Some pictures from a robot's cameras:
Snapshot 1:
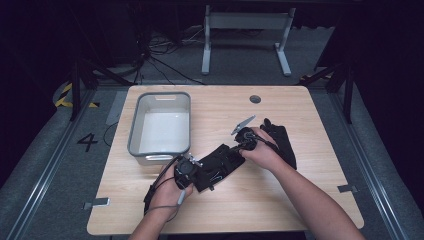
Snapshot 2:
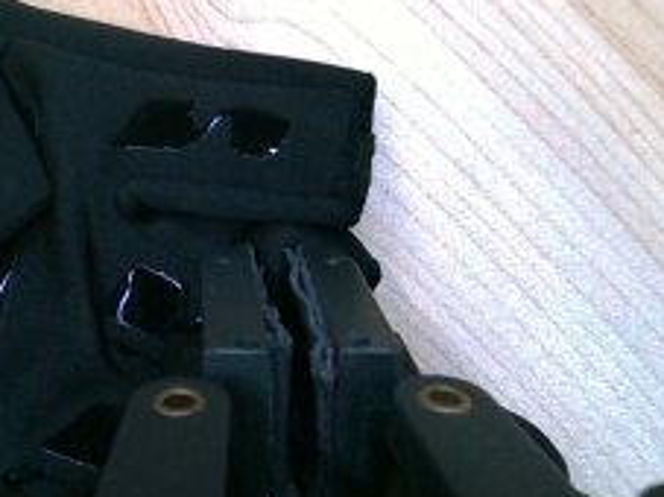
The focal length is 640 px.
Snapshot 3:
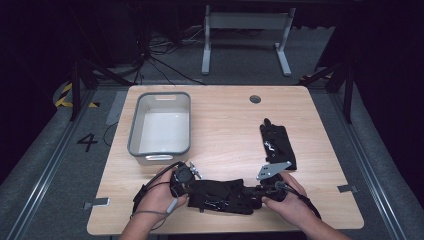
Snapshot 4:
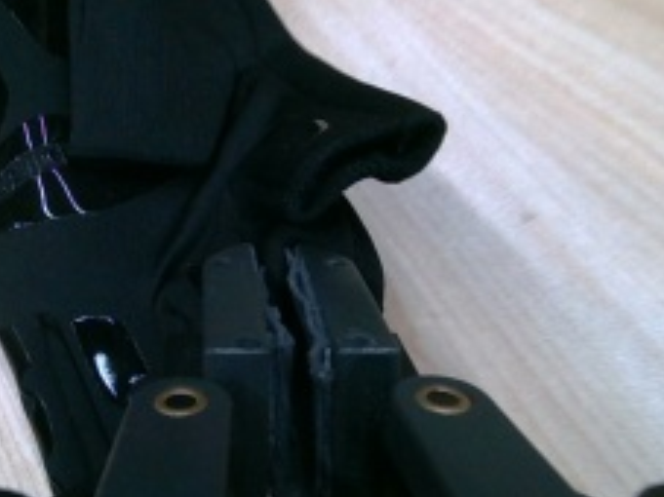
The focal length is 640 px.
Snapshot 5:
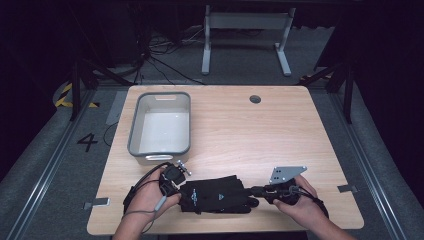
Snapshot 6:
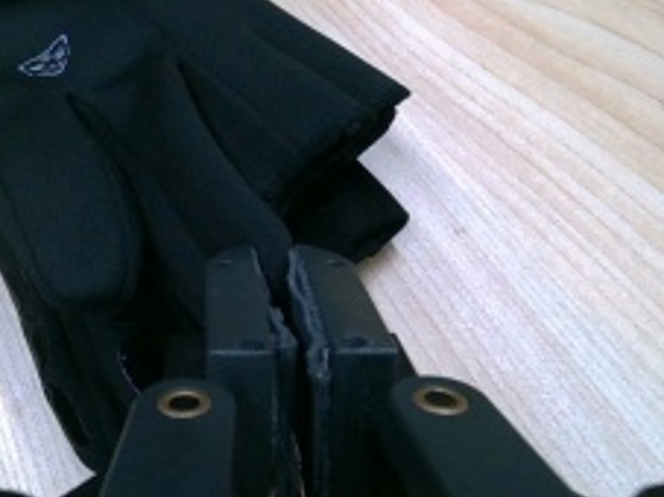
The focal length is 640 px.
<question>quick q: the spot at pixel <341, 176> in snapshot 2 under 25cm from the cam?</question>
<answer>Yep.</answer>
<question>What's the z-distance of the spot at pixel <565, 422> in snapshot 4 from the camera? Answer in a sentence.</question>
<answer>That's 13.0cm.</answer>
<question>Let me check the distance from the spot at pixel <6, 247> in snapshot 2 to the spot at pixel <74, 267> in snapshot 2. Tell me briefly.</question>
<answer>Close to 1.2cm.</answer>
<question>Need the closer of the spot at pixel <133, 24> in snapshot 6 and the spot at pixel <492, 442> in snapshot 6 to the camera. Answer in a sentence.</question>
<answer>The closer one is the spot at pixel <492, 442> in snapshot 6.</answer>
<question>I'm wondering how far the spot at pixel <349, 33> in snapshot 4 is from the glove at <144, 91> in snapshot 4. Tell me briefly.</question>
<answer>Estimated: 6.0cm.</answer>
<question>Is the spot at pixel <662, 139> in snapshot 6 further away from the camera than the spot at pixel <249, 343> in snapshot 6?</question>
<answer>Yep.</answer>
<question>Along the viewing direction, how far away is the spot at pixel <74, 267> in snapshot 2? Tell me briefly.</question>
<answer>Close to 9.3cm.</answer>
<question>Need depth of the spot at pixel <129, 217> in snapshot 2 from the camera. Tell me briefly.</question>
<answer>9.9cm or so.</answer>
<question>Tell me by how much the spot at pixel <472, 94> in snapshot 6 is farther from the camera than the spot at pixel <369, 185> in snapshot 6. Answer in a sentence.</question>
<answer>It's 2.7cm deeper.</answer>
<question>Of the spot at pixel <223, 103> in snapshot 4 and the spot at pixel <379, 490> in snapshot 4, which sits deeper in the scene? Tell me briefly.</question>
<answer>Looks like the spot at pixel <223, 103> in snapshot 4.</answer>
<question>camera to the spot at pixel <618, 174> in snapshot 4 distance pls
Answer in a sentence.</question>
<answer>It's 15.2cm away.</answer>
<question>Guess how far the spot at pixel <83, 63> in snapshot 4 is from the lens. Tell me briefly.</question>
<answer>Somewhere near 14.3cm.</answer>
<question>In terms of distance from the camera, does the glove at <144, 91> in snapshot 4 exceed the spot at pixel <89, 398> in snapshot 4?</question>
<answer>Yep.</answer>
